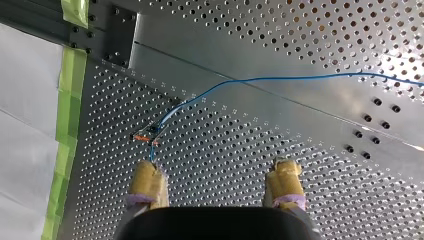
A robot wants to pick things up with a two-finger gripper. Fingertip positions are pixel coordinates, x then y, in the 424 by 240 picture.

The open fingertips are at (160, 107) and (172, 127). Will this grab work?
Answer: Yes

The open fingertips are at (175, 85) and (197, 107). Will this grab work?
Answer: No

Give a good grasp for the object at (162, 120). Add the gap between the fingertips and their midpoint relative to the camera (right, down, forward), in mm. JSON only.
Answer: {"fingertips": [[160, 110], [172, 124]], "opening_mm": 31, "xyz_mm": [-81, -19, 522]}

